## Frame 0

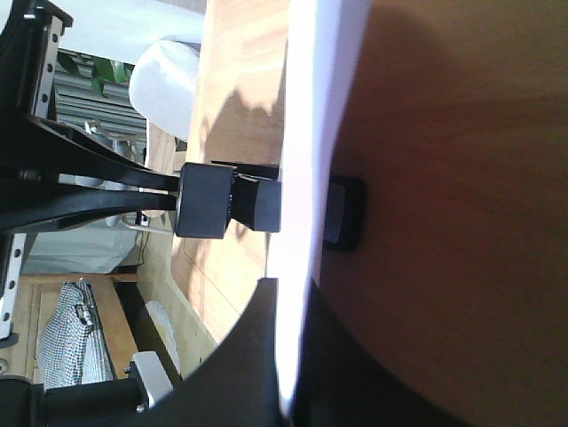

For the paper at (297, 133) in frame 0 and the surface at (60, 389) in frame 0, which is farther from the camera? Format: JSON {"value": "surface at (60, 389) in frame 0"}
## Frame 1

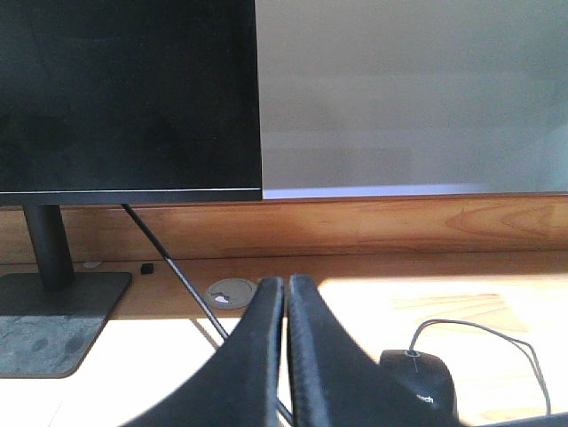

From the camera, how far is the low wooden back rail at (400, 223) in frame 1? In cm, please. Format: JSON {"value_cm": 61.3}
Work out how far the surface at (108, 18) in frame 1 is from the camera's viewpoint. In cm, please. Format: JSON {"value_cm": 35.5}
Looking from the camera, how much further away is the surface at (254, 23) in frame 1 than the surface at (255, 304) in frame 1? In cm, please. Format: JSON {"value_cm": 26.1}
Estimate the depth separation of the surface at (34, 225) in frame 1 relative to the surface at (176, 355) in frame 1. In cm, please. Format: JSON {"value_cm": 6.9}
